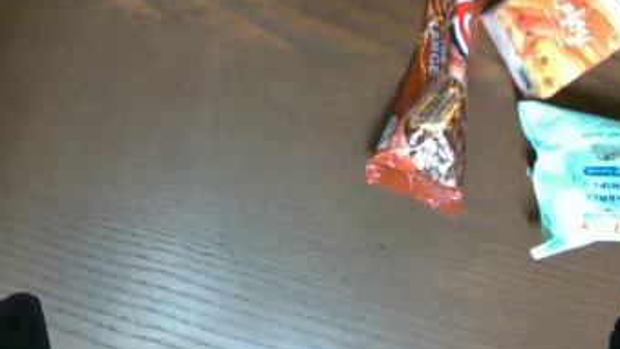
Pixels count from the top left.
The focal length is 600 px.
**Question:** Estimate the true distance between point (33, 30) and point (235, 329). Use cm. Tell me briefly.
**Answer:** Close to 19.4cm.

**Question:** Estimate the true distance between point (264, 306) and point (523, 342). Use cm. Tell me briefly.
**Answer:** Close to 14.6cm.

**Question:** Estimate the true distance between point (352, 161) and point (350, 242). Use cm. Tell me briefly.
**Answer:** Close to 4.4cm.

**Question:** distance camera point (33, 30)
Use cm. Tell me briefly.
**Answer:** Roughly 31.4cm from the viewpoint.

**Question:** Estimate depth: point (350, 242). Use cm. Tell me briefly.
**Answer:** I'd say 32.9cm.

